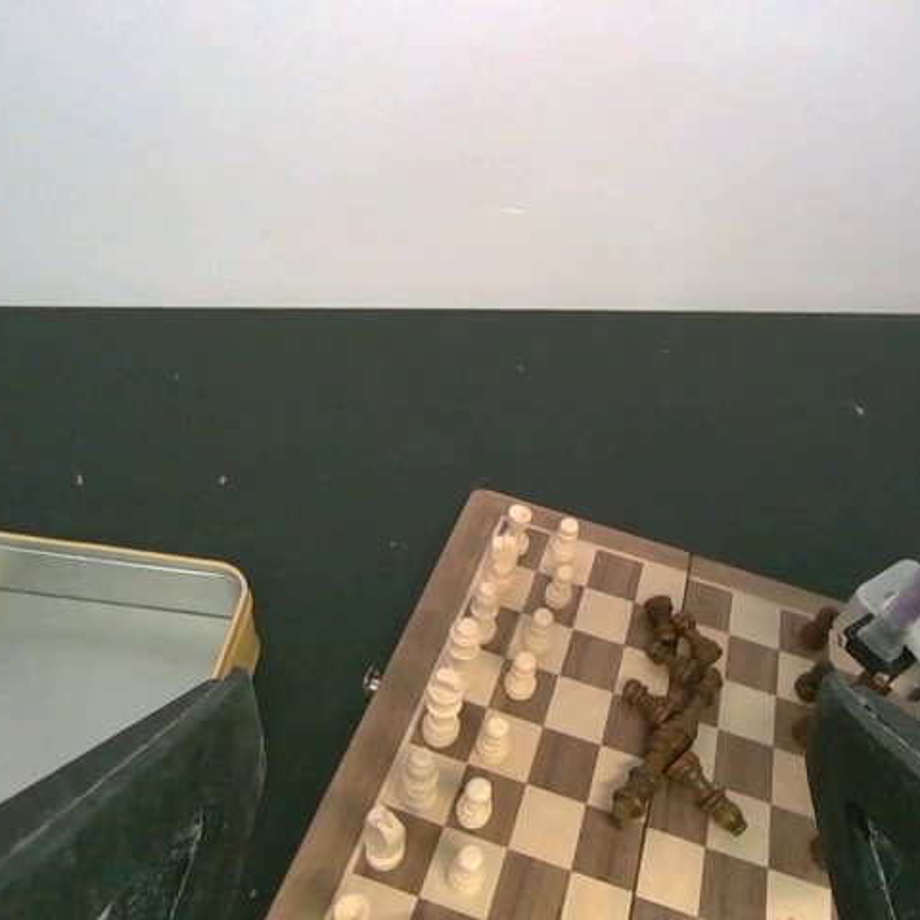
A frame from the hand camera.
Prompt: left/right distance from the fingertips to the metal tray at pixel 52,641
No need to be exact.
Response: 26 centimeters left.

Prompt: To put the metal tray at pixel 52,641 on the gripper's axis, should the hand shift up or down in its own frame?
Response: Down.

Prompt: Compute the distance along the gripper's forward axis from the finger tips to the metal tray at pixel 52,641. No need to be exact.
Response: About 24 centimeters.

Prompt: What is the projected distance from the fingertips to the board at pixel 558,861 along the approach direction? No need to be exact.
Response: About 15 centimeters.

